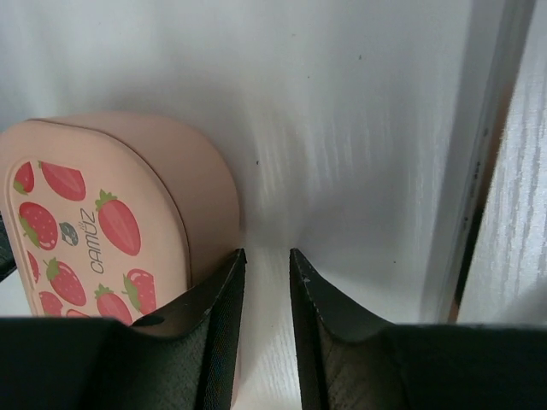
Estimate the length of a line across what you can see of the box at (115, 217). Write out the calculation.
Physical span ≈ 10.6 cm
Edge pixels: (5, 226), (238, 209)
Apparent span = √((238 - 5)² + (226 - 209)²) = 234 px
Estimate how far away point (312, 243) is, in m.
0.145
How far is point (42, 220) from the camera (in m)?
0.138
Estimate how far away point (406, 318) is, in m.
0.139
